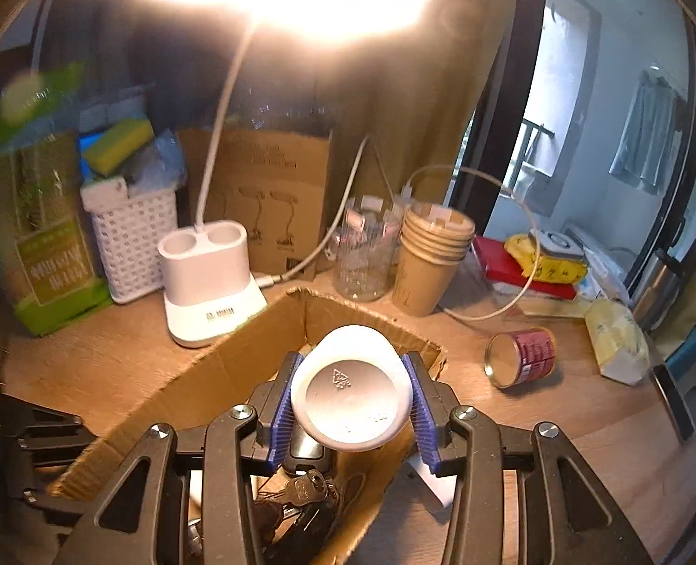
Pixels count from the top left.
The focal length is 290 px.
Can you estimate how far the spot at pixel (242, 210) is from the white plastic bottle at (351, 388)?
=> 25.8 centimeters
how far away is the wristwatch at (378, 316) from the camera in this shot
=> The camera can't see the wristwatch from here.
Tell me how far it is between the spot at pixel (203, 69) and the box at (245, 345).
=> 36.3 centimeters
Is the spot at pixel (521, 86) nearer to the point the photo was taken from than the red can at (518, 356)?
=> no
